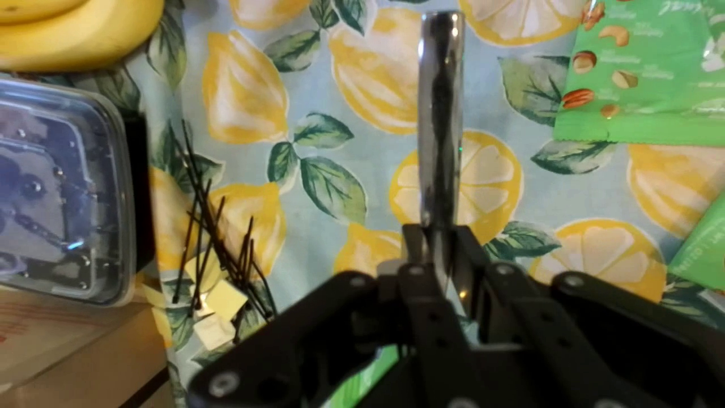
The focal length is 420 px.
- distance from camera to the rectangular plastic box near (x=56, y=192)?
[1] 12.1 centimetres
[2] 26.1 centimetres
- [2] 26.1 centimetres
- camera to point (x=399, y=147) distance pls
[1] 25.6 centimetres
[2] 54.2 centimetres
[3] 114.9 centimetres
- [1] 25.6 centimetres
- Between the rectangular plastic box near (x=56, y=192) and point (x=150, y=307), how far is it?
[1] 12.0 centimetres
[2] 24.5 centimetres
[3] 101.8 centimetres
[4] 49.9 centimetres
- [1] 12.0 centimetres
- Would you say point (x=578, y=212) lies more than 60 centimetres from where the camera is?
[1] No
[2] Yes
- [1] No
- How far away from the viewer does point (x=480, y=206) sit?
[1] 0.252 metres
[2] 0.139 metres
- [1] 0.252 metres
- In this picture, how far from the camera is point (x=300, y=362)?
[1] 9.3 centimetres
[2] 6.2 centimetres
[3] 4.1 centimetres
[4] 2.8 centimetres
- [1] 9.3 centimetres
